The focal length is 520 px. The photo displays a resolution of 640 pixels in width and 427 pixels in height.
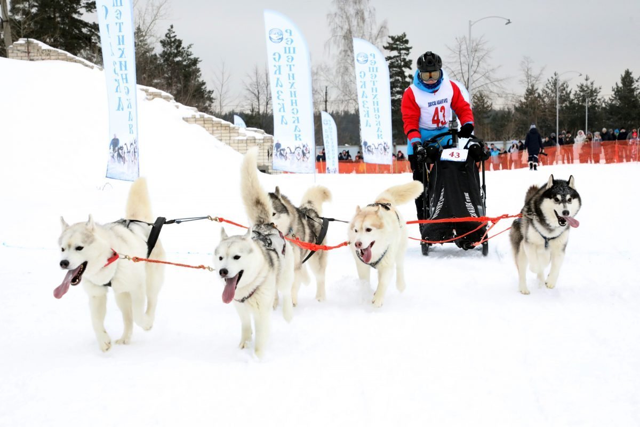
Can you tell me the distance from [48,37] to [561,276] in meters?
31.6

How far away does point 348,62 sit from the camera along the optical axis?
32750 millimetres

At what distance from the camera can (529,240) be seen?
3969 millimetres

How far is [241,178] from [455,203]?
2373mm

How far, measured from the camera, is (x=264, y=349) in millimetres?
2803

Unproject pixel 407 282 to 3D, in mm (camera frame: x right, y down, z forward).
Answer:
(751, 591, 4457)

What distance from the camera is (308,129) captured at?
12539 mm

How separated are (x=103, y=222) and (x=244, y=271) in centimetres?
543

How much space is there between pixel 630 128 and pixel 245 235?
53.8 metres

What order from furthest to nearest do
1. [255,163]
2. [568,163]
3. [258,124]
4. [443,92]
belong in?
[258,124], [568,163], [443,92], [255,163]

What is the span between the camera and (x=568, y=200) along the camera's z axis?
3.86 meters

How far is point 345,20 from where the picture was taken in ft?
106

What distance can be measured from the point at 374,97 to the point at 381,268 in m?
14.2

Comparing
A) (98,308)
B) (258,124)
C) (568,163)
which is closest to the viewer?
(98,308)

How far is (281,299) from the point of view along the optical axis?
13.5 ft

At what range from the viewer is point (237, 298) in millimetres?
2803

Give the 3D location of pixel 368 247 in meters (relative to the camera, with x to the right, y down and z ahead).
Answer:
(0.34, 0.24, 3.65)

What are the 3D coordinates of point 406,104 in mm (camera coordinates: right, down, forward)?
(892, -1122, 5355)

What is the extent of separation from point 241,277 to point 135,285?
0.69 meters

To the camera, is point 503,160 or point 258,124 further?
point 258,124

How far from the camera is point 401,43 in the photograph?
133ft

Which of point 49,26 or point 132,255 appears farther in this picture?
point 49,26

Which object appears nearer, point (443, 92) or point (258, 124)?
point (443, 92)
